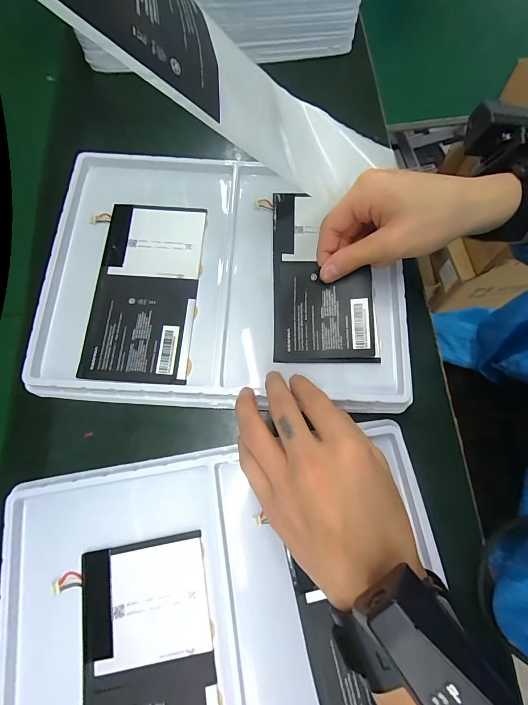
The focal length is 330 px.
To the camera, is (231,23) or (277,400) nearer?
(277,400)

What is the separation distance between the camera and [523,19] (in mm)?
912

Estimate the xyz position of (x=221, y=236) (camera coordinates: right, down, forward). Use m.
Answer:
(-0.043, -0.116, 0.329)

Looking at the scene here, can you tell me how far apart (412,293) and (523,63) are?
613 mm

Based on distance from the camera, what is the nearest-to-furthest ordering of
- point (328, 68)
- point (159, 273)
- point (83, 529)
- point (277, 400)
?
point (277, 400)
point (83, 529)
point (159, 273)
point (328, 68)

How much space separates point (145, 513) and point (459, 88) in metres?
1.474

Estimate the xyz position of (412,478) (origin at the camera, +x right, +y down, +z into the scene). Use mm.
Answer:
(123, 104, 274)

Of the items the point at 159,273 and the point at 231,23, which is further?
the point at 231,23

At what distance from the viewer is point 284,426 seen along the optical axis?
0.213m

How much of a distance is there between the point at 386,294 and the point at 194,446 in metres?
0.220

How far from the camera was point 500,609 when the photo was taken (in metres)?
0.234

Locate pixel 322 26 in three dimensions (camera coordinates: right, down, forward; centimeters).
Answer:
(6.9, -38.0, 38.7)

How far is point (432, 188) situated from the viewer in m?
0.244

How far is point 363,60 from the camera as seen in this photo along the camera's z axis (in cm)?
44.0

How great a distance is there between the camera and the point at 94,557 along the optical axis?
0.838 ft

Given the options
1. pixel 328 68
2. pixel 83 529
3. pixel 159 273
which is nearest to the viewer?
pixel 83 529

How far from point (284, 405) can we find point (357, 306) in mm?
118

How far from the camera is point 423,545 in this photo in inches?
10.11

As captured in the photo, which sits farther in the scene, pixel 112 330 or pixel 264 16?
pixel 264 16

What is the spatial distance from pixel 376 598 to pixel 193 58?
264mm

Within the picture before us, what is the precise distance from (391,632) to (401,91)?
135.0 cm

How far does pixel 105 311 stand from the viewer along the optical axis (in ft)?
0.965

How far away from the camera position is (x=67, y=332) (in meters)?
0.283
